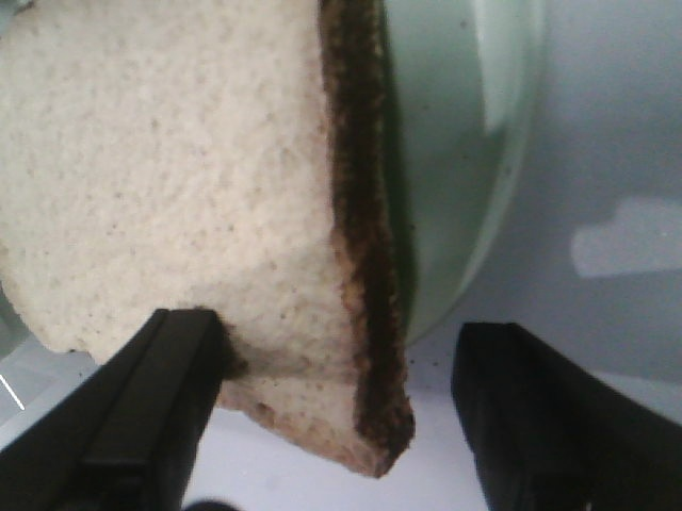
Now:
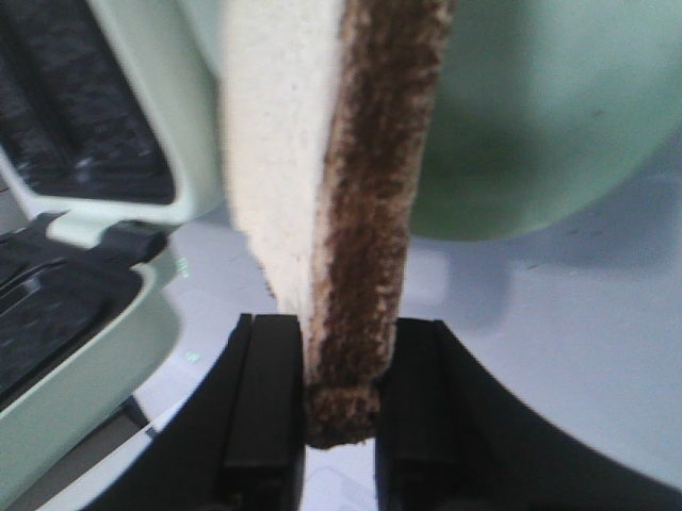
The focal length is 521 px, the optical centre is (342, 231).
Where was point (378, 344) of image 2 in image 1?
moved
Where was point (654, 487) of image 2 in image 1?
on the gripper
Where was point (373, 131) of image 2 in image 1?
moved
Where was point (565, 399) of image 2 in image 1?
out of view
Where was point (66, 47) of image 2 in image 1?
out of view
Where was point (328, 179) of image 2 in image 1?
moved
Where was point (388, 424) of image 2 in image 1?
on the gripper
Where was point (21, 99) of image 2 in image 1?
out of view
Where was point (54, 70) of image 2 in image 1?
out of view
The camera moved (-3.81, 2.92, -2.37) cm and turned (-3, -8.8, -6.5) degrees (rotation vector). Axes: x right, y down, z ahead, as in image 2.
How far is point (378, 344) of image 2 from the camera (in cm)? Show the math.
In image 1: it moved, so can't triangulate
Depth by eye ≈ 8.9 cm
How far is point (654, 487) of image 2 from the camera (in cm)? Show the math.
In image 1: it moves with the camera, so can't triangulate
Depth by eye ≈ 6.5 cm
